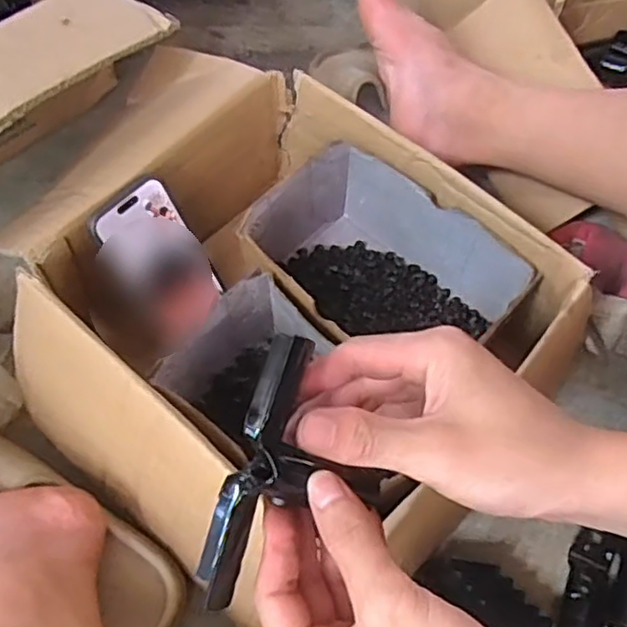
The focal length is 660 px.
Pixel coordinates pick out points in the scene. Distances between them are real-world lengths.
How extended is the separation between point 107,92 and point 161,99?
0.593 ft

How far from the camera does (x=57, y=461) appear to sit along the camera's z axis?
521 millimetres

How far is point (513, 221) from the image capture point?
1.714 feet

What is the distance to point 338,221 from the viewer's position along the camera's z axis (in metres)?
0.659

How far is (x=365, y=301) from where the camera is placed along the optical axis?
1.965ft

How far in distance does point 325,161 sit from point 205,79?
0.436ft

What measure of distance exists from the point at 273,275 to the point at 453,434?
267 millimetres

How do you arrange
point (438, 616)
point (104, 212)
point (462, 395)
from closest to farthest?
point (438, 616)
point (462, 395)
point (104, 212)

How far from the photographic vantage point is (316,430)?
27.2 centimetres

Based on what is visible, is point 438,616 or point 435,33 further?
point 435,33

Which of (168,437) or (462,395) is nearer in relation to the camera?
(462,395)

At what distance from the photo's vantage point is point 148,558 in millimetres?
465

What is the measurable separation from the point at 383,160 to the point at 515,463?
13.95 inches

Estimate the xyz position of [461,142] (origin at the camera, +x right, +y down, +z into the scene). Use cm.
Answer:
(14.0, -16.1, 62.1)

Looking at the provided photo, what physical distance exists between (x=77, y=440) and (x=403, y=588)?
12.90 inches

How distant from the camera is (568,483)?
0.275 m

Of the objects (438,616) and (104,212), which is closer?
(438,616)

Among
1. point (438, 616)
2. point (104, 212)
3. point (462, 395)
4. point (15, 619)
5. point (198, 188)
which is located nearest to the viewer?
point (438, 616)

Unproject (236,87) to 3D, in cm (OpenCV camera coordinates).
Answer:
(-6.7, -19.6, 57.3)

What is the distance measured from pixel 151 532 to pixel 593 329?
1.387ft

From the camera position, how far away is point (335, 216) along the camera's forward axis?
2.140ft

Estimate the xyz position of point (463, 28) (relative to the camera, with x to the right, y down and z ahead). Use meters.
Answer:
(0.159, -0.302, 0.701)

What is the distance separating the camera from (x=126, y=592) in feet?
1.502
